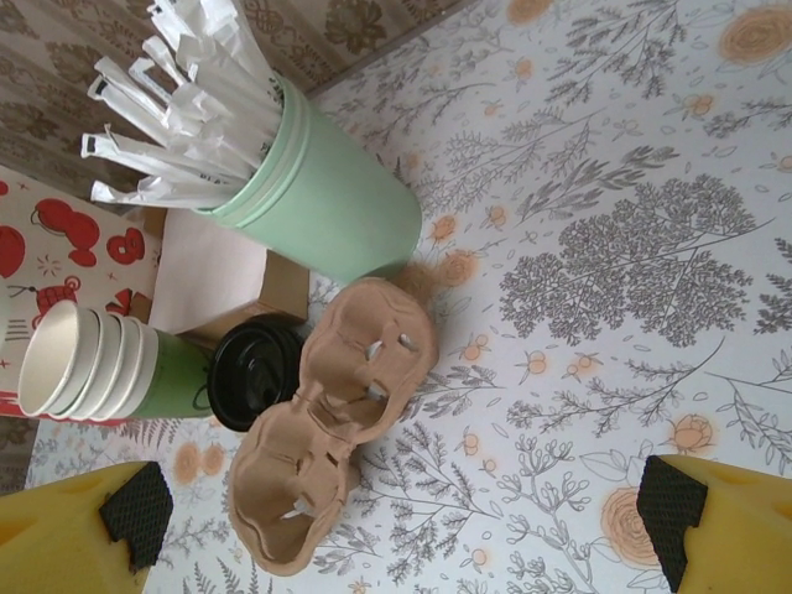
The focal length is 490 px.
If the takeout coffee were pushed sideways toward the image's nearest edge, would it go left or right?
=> left
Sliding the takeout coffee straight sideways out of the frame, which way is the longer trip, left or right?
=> right
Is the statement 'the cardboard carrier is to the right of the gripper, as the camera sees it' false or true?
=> false
